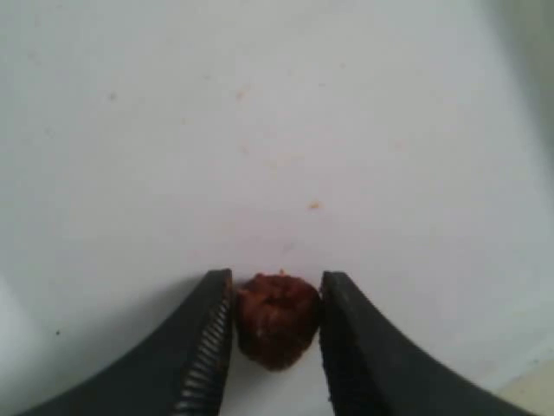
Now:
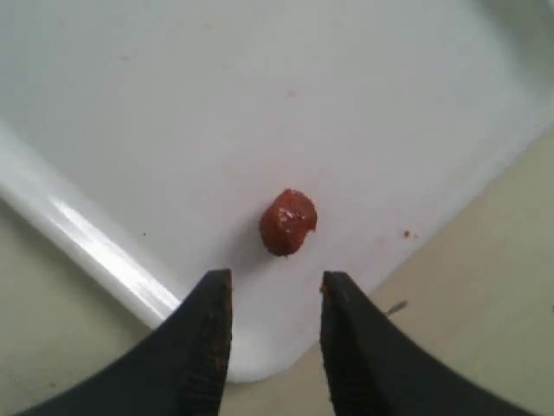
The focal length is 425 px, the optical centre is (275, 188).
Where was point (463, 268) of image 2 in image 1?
out of view
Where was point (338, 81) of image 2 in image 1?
[375, 202]
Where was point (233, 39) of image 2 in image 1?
[261, 110]
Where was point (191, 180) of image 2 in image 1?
[146, 276]
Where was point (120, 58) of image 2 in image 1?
[98, 87]
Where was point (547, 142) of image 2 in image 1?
out of view
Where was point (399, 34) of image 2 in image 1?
[464, 168]
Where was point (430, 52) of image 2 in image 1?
[492, 200]
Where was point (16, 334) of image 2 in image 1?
out of view
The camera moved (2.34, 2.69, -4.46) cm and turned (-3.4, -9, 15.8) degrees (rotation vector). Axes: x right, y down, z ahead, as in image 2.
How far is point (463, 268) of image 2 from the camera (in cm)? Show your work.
Same point in image 1: out of view, so can't triangulate
Depth by eye ≈ 18.0 cm
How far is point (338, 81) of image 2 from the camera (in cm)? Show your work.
Same point in image 1: (375, 202)
Lens distortion: small
Corrected for the turn = (375, 202) rotated by (3.4, 9, -15.8) degrees = (445, 138)
Parallax in x = 445 - 338 = 107 px
Pixels from centre = 445 - 275 = 170 px
Depth = (focal length × move right - pixels from centre × move ahead) / parallax = (425 × 2.34 - 170 × (-4.46)) / 107 = (994.5 - (-758.2)) / 107 = 1752.7 / 107 = 16.4 cm
